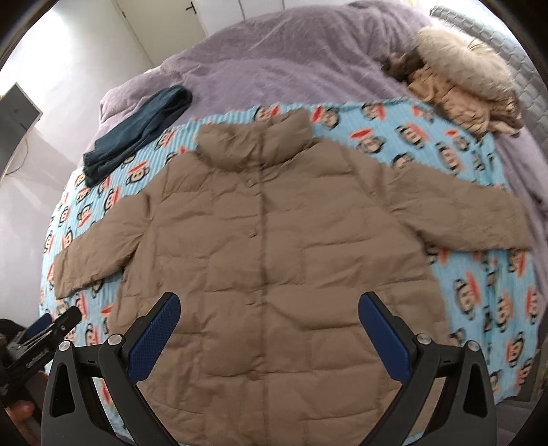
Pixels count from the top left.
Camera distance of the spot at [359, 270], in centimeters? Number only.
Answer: 26.0
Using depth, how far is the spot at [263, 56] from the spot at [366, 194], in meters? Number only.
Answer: 0.726
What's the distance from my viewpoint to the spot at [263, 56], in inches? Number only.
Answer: 24.2
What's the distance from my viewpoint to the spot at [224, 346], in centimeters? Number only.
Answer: 24.1
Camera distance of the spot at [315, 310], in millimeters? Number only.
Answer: 246
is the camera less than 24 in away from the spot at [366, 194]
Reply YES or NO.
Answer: YES.
